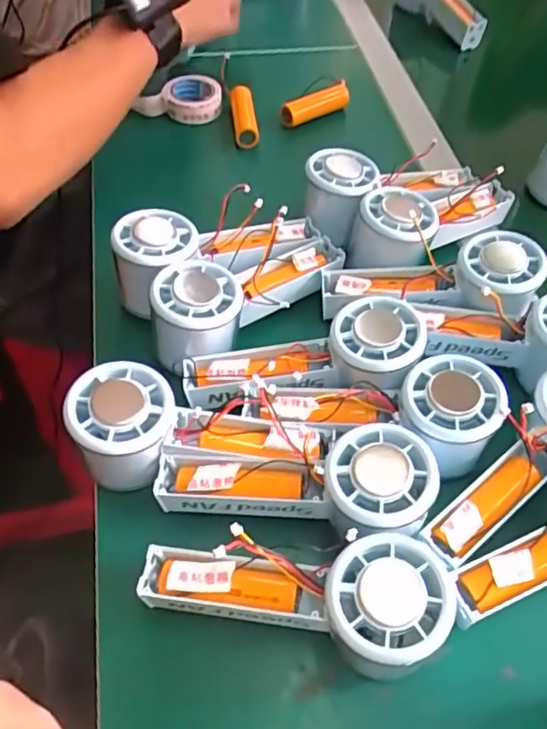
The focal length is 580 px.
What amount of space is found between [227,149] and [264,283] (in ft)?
0.739

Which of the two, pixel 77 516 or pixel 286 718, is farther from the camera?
pixel 77 516

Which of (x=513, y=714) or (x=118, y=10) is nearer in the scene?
(x=513, y=714)

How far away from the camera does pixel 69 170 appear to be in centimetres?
46.3

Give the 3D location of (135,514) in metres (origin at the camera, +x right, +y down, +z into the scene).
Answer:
(-0.081, 0.089, 0.344)

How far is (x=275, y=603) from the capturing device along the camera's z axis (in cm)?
28.5

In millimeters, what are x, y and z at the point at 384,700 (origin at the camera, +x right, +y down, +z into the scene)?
(56, 169, 287)

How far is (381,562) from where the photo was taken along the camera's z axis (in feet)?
0.892

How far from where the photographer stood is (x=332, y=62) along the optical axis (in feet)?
2.250

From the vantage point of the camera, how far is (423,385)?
1.099 ft

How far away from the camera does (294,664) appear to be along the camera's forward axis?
29.7 cm

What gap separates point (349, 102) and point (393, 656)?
515 millimetres

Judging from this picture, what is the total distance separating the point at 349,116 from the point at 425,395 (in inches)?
14.88

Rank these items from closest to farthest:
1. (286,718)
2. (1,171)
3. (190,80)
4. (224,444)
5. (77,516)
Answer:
(286,718), (224,444), (1,171), (190,80), (77,516)

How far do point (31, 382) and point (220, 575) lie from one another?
0.482 m

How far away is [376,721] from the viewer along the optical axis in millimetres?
282

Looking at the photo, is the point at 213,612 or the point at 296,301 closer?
the point at 213,612

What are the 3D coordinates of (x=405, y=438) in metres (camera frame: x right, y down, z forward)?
(0.070, 0.039, 0.307)

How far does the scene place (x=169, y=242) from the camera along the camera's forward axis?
1.300ft

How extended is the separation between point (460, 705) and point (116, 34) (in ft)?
1.687

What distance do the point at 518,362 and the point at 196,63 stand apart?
0.481m

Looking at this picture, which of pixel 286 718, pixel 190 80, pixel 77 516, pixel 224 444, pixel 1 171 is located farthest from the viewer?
pixel 77 516

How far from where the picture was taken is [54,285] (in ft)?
2.057
